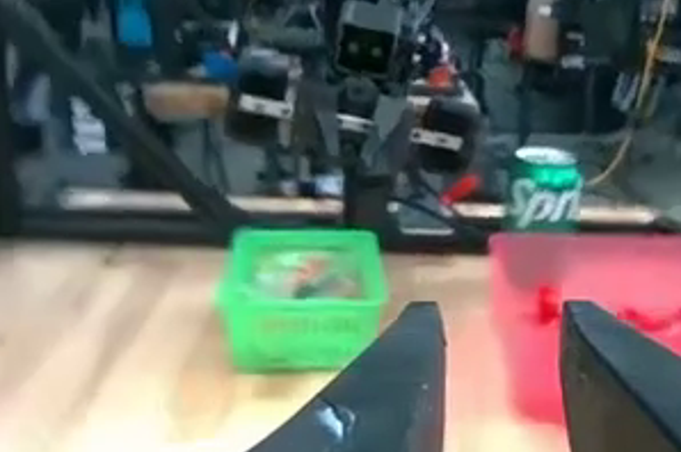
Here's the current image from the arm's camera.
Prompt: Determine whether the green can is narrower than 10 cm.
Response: Yes

